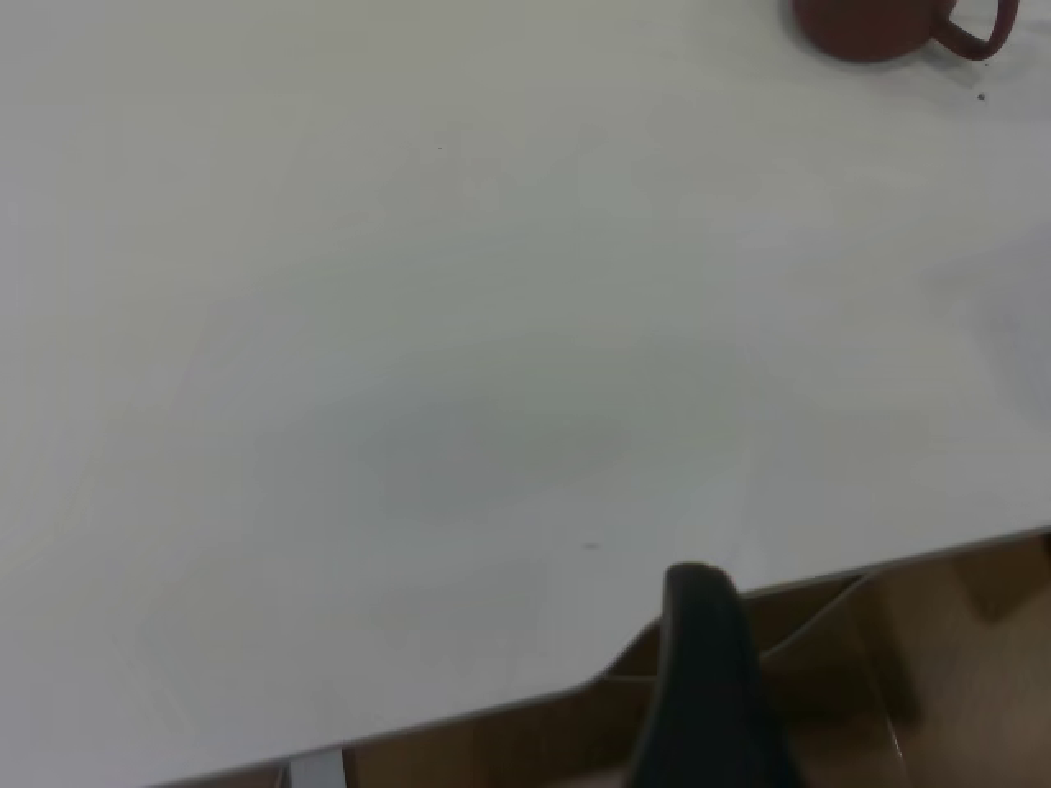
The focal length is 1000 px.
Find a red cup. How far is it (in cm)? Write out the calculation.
Pixel: (862, 32)
Endpoints: (802, 31), (1010, 31)
Apparent size = 1010 - 802 = 208 px
True size ≈ 11.2 cm
Depth = focal length * true size / apparent size = 1000 * 11.2 / 208 = 53.8 cm
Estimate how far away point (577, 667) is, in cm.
45.1
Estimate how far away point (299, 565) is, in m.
0.474
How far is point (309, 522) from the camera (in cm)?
48.3
